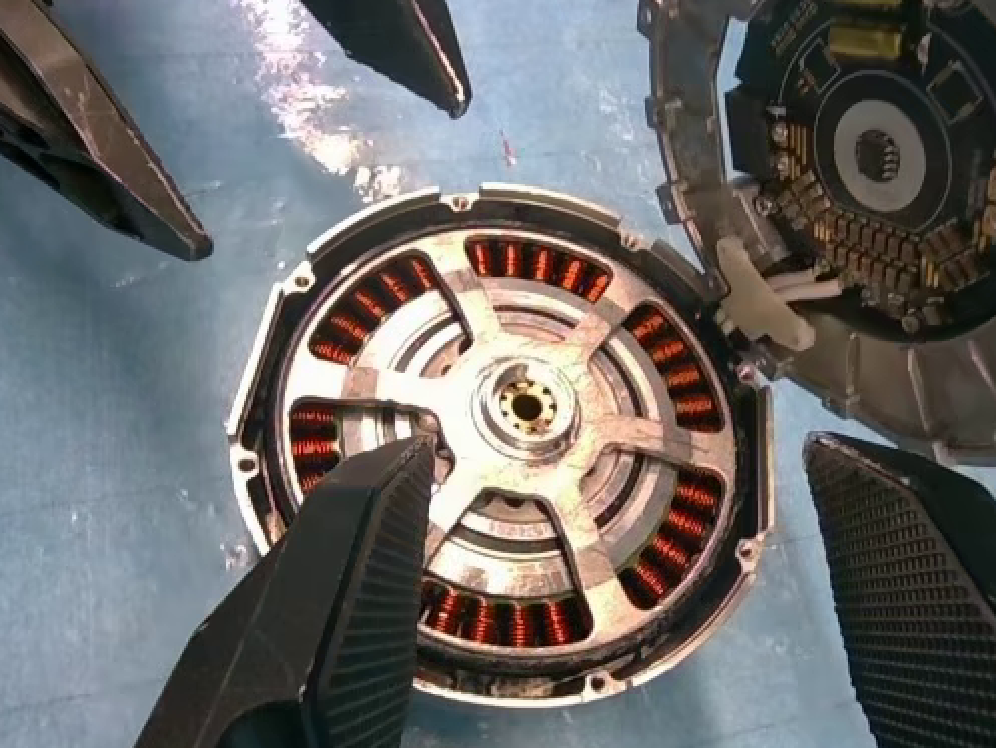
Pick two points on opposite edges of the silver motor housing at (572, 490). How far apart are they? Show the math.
Physical span: about 8.9 cm
Opposite edges: (301, 262), (722, 616)
Span in the image = sqrt((722 - 301)^2 + (616 - 262)^2) = 550 px
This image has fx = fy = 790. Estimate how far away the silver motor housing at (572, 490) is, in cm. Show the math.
Distance = focal length * physical span / span in the image = 790 * 8.9 / 550 = 12.8 cm
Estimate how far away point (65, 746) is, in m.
0.133
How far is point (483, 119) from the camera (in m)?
0.213
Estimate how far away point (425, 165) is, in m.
0.202
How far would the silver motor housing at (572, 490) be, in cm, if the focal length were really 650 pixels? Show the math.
Distance = focal length * physical span / span in the image = 650 * 8.9 / 550 = 10.5 cm
